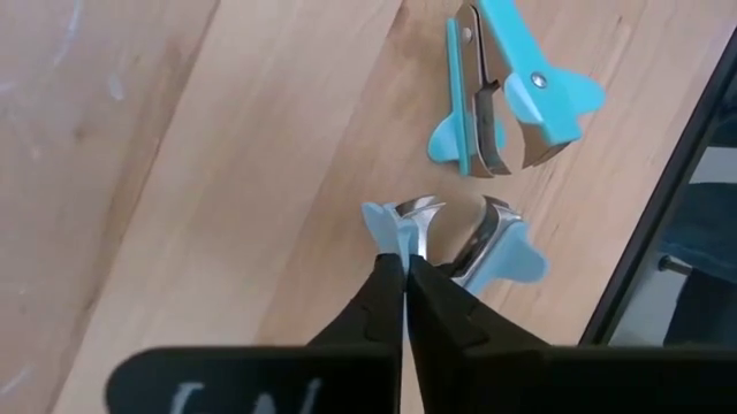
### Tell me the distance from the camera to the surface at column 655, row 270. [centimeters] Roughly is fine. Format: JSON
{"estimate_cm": 19}

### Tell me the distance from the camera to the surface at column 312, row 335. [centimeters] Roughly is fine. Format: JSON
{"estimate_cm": 13}

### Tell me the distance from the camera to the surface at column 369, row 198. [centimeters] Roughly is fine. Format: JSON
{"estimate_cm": 13}

